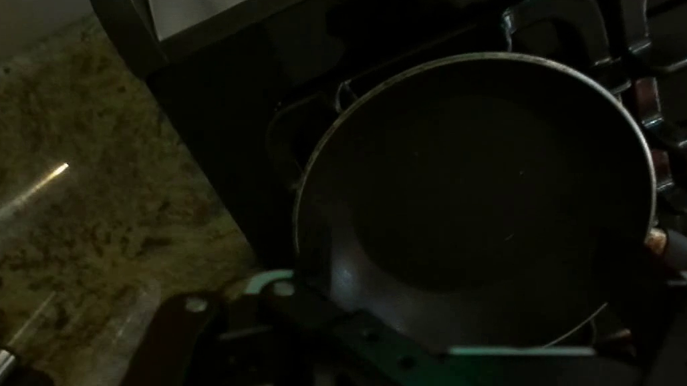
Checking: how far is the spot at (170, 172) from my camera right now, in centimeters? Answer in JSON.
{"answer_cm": 37.5}
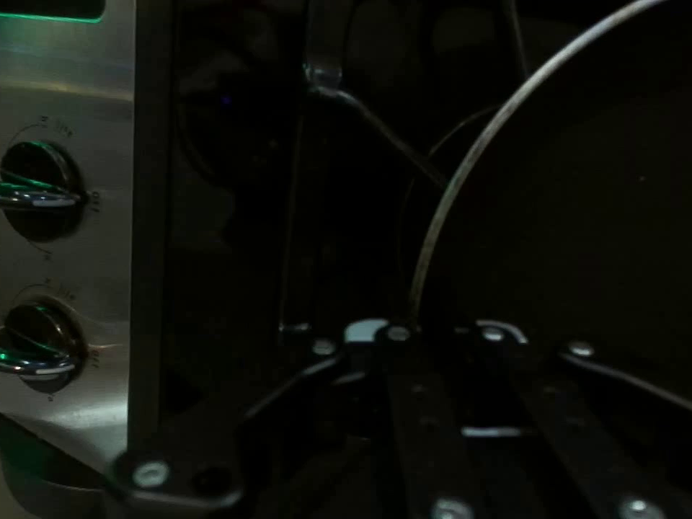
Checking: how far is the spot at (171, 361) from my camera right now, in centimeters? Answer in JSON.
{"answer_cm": 24.4}
